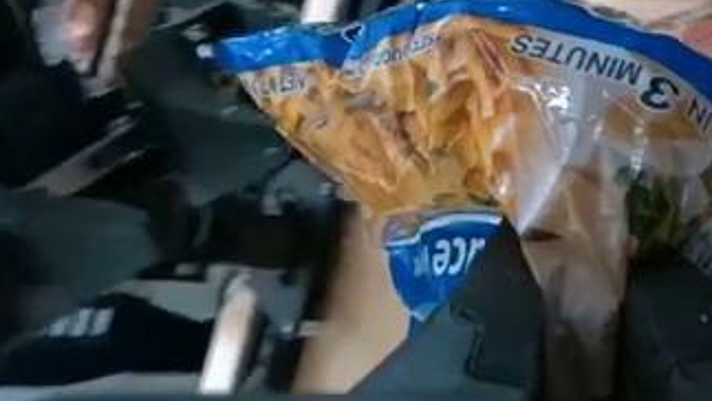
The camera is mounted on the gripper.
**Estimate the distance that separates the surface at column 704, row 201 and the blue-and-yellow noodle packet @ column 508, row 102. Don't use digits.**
Twenty-eight millimetres

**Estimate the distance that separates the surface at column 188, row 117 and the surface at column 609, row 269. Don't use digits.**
One hundred eighty-eight millimetres

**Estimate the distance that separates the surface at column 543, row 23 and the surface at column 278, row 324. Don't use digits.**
Five hundred four millimetres

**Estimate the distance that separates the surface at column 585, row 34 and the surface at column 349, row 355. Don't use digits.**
Four hundred fifty-nine millimetres

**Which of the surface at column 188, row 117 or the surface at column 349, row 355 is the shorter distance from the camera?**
The surface at column 188, row 117

